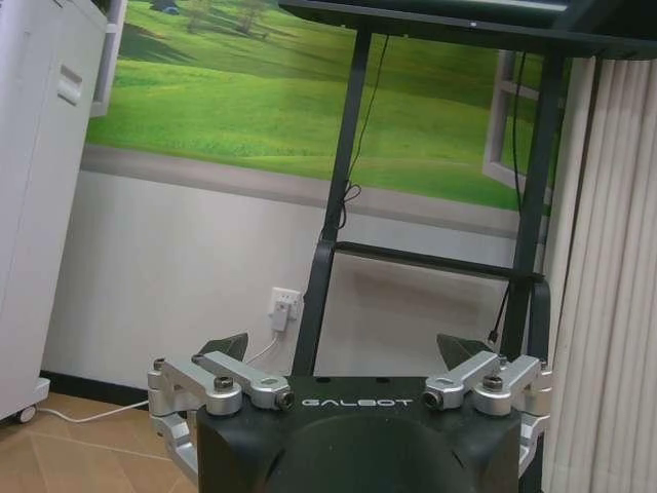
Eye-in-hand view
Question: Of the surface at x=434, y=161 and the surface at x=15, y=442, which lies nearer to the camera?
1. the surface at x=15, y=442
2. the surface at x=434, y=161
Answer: 1. the surface at x=15, y=442

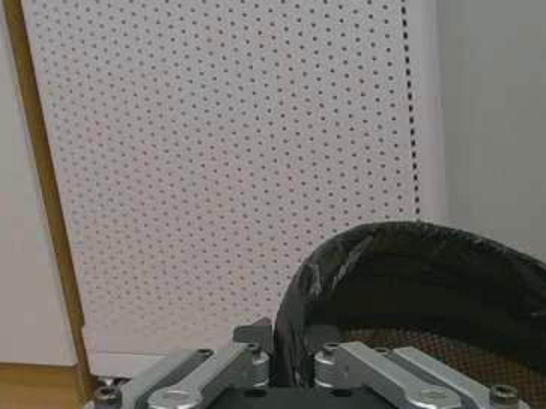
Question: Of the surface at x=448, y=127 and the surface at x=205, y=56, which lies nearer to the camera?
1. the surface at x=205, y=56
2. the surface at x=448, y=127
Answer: 1. the surface at x=205, y=56

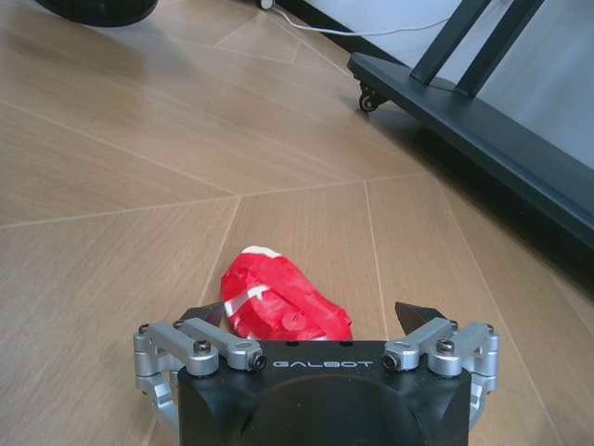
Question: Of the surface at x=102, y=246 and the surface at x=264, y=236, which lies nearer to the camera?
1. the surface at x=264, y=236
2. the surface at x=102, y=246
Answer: 2. the surface at x=102, y=246

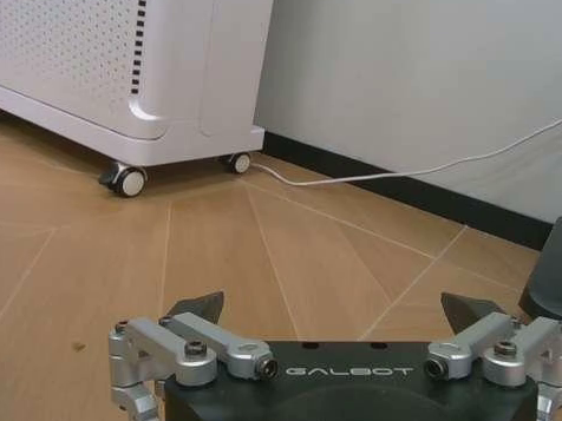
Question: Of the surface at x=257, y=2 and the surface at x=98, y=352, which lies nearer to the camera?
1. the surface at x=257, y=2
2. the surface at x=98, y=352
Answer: 2. the surface at x=98, y=352

